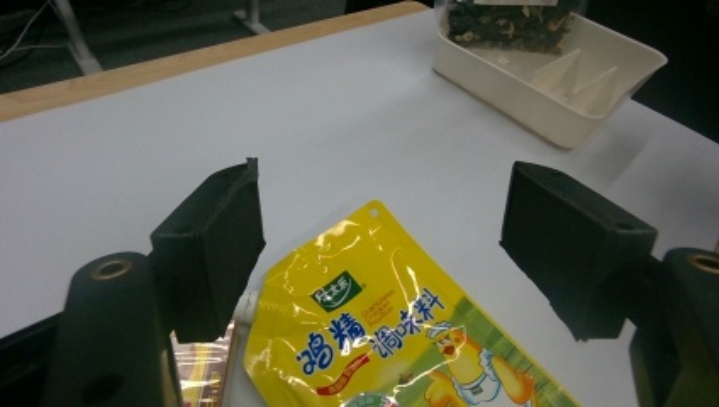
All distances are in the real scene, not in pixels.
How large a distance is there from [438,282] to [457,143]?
0.190 m

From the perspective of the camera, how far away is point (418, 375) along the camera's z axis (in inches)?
8.53

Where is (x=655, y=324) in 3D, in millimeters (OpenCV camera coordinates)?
(54, 22, 67)

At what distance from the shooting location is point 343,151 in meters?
0.365

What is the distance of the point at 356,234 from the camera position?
0.283 m

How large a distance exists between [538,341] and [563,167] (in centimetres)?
22.2

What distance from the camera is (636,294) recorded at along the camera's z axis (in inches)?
2.89

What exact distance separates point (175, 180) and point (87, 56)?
153.0cm

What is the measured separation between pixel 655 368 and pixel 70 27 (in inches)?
71.55

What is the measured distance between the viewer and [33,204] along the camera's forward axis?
0.271 m

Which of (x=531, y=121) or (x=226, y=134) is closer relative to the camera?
(x=226, y=134)

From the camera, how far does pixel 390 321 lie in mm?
243

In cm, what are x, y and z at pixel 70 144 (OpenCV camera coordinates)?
(-25.0, -5.1, 31.5)

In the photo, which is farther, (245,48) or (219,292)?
(245,48)

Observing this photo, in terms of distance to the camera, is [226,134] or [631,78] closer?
[226,134]

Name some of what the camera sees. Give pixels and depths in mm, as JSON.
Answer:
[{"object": "tray", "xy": [551, 83], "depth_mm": 469}]

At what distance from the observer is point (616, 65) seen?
44.5cm

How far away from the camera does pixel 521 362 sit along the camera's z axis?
236 mm
